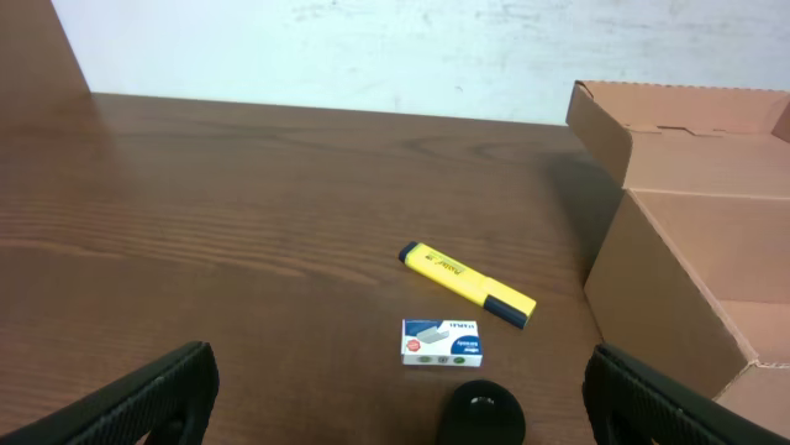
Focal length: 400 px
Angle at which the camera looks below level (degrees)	38°
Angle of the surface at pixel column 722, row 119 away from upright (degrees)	17°
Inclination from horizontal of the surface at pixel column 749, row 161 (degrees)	3°
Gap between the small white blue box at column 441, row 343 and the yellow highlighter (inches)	1 inch
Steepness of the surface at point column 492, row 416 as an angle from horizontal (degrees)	7°
